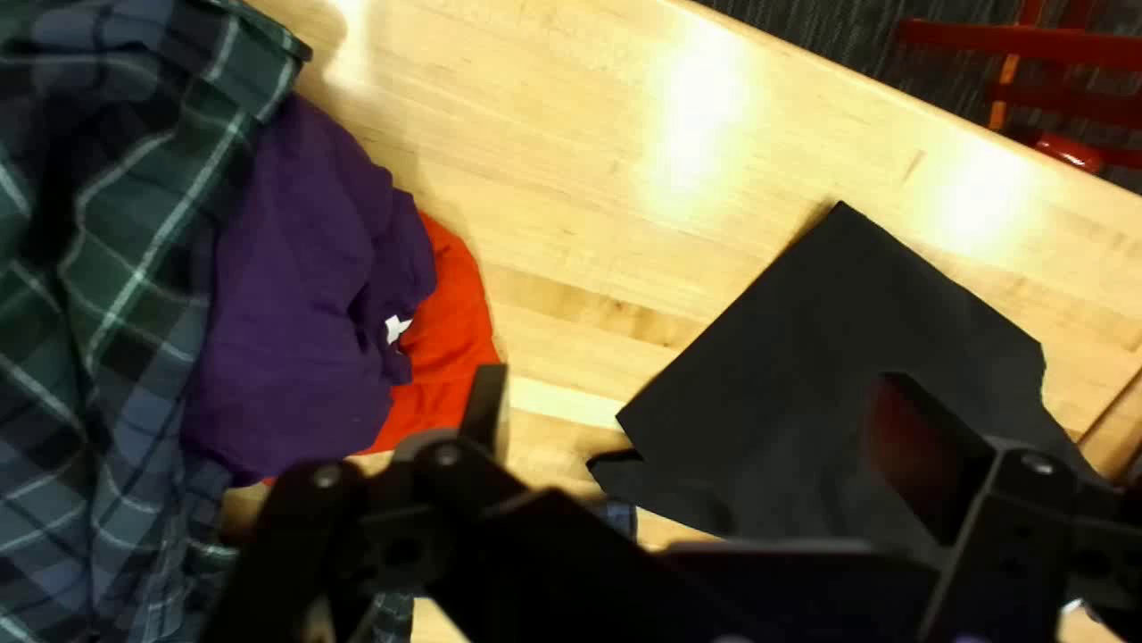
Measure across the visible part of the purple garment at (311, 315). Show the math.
True size ~ 19.7 cm
Edge pixels: (268, 475), (358, 145)
Size in pixels = sqrt((358 - 268)**2 + (475 - 145)**2) = 342 px
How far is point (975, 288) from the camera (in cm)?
47.7
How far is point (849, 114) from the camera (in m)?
0.403
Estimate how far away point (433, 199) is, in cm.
39.3
